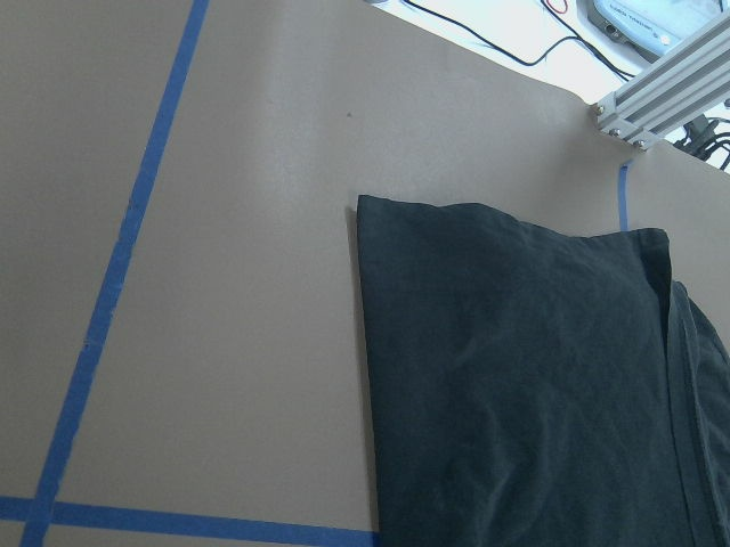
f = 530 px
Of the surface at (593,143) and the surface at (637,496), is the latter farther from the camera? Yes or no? No.
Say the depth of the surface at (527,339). Around 0.399 m.
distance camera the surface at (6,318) Around 0.267 m.
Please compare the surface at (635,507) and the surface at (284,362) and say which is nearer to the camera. The surface at (284,362).
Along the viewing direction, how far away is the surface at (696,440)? Around 0.435 m.
